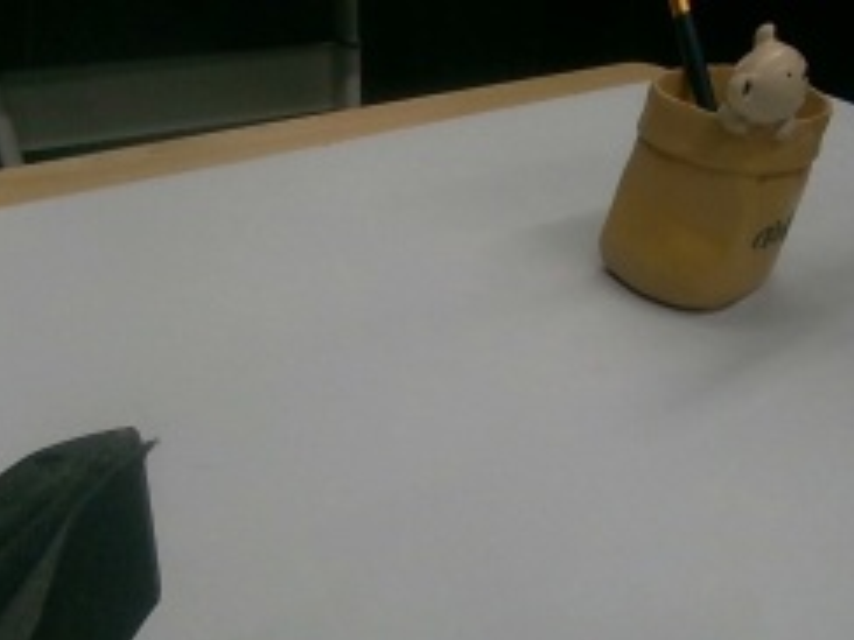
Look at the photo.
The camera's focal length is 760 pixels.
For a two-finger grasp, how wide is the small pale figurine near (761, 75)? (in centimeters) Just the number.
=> 2.7
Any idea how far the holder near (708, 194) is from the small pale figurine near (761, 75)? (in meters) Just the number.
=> 0.046
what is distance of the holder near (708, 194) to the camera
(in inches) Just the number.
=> 11.4
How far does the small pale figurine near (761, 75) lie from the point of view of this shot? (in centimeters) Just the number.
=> 25.6
